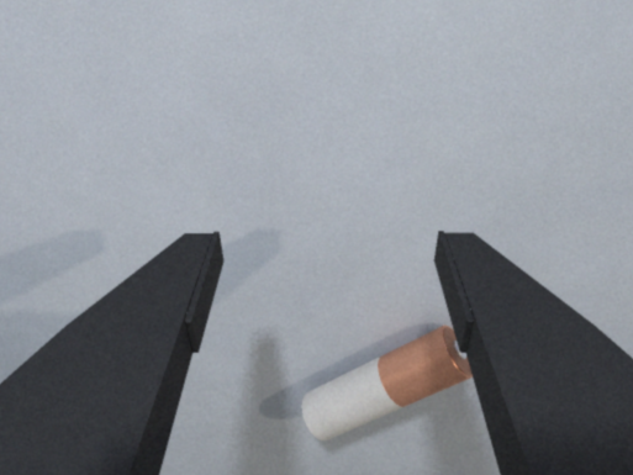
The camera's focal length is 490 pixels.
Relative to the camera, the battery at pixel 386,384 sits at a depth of 7 inches.
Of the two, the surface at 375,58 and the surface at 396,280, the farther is the surface at 396,280.
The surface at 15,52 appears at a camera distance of 5 inches.
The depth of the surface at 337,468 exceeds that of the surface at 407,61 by 5 inches.
